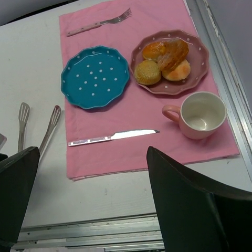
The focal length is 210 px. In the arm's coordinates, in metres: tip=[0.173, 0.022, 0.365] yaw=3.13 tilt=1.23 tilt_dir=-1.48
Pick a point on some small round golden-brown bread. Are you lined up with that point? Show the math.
Small round golden-brown bread: pixel (148, 72)
Where the gripper would land, going straight down: (137, 184)
Offset right in the picture ≈ 0.042 m
Offset up in the picture ≈ 0.264 m
Picture right, in the arm's axes = (cos(yaw), sin(yaw)) = (cos(3.13), sin(3.13)) = (-1.000, 0.012)
Picture up, in the arm's axes = (-sin(yaw), cos(yaw)) = (-0.012, -1.000)
Move = offset right × picture right + offset up × picture up = 0.042 × (-1.000, 0.012) + 0.264 × (-0.012, -1.000) = (-0.045, -0.263) m
New position = tip + move = (0.173, 0.022) + (-0.045, -0.263) = (0.128, -0.241) m
Distance to move = √((-0.045)² + (-0.263)²) = 0.267 m
Lined up (within 0.02 m)? 0.267 ≥ 0.02, so no
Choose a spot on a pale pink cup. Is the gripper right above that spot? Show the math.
Pale pink cup: pixel (200, 115)
Where the gripper would land, going straight down: (137, 184)
Offset right in the picture ≈ 0.149 m
Offset up in the picture ≈ 0.148 m
Picture right, in the arm's axes = (cos(yaw), sin(yaw)) = (cos(3.13), sin(3.13)) = (-1.000, 0.012)
Picture up, in the arm's axes = (-sin(yaw), cos(yaw)) = (-0.012, -1.000)
Move = offset right × picture right + offset up × picture up = 0.149 × (-1.000, 0.012) + 0.148 × (-0.012, -1.000) = (-0.151, -0.146) m
New position = tip + move = (0.173, 0.022) + (-0.151, -0.146) = (0.022, -0.124) m
Distance to move = √((-0.151)² + (-0.146)²) = 0.210 m
Lined up (within 0.02 m)? 0.210 ≥ 0.02, so no
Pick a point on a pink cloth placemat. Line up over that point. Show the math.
Pink cloth placemat: pixel (106, 157)
Where the gripper would land, going straight down: (137, 184)
Offset right in the picture ≈ -0.075 m
Offset up in the picture ≈ 0.066 m
Picture right, in the arm's axes = (cos(yaw), sin(yaw)) = (cos(3.13), sin(3.13)) = (-1.000, 0.012)
Picture up, in the arm's axes = (-sin(yaw), cos(yaw)) = (-0.012, -1.000)
Move = offset right × picture right + offset up × picture up = -0.075 × (-1.000, 0.012) + 0.066 × (-0.012, -1.000) = (0.074, -0.067) m
New position = tip + move = (0.173, 0.022) + (0.074, -0.067) = (0.247, -0.045) m
Distance to move = √(0.074² + (-0.067)²) = 0.100 m
Already lined up (within 0.02 m)? 0.100 ≥ 0.02, so no
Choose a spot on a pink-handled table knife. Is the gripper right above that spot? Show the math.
Pink-handled table knife: pixel (111, 137)
Where the gripper would land, going straight down: (137, 184)
Offset right in the picture ≈ -0.060 m
Offset up in the picture ≈ 0.116 m
Picture right, in the arm's axes = (cos(yaw), sin(yaw)) = (cos(3.13), sin(3.13)) = (-1.000, 0.012)
Picture up, in the arm's axes = (-sin(yaw), cos(yaw)) = (-0.012, -1.000)
Move = offset right × picture right + offset up × picture up = -0.060 × (-1.000, 0.012) + 0.116 × (-0.012, -1.000) = (0.059, -0.117) m
New position = tip + move = (0.173, 0.022) + (0.059, -0.117) = (0.232, -0.095) m
Distance to move = √(0.059² + (-0.117)²) = 0.131 m
Lined up (within 0.02 m)? 0.131 ≥ 0.02, so no
